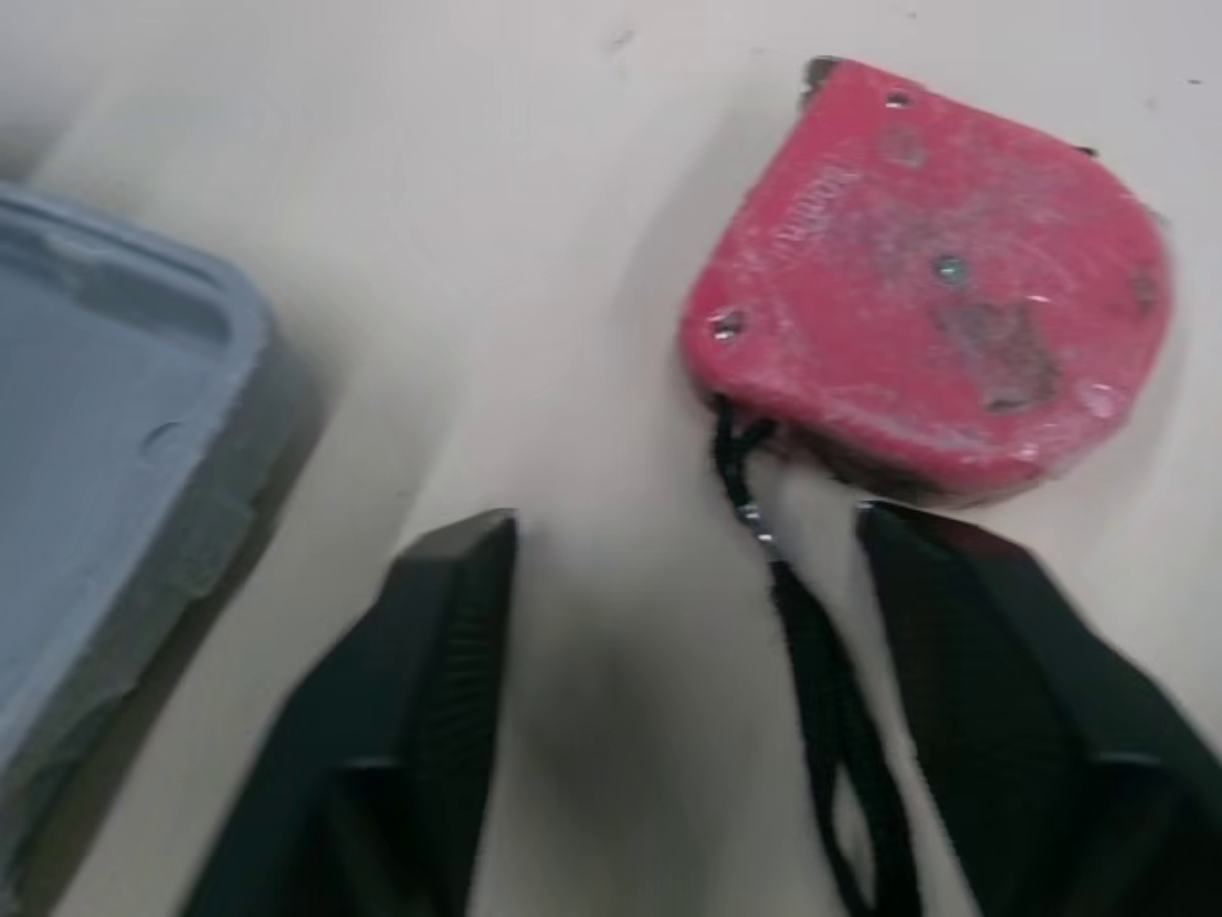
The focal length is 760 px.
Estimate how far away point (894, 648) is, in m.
0.092
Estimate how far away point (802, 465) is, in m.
0.105
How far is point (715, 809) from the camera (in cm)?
9.0
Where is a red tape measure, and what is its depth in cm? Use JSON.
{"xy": [934, 287], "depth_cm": 9.7}
